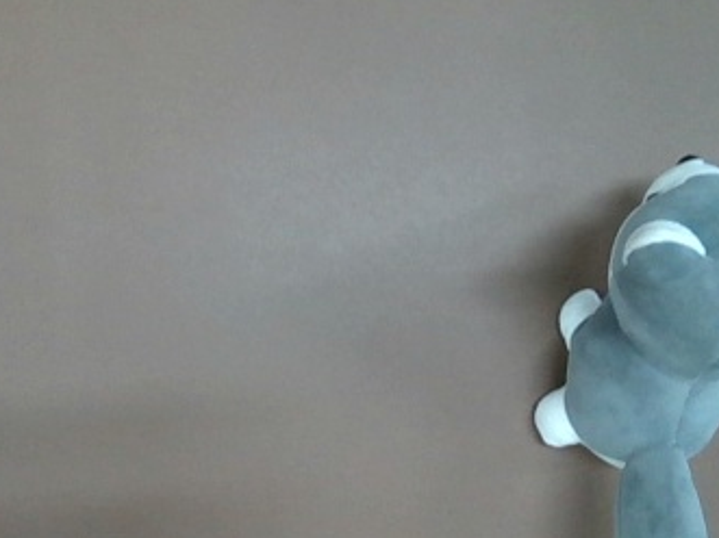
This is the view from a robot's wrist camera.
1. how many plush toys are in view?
There is one plush toy.
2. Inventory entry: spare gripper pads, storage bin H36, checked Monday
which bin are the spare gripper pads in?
bin H36
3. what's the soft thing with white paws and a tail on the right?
a stuffed animal toy
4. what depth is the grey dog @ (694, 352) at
About 49.9 centimeters.
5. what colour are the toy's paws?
The paws are white.
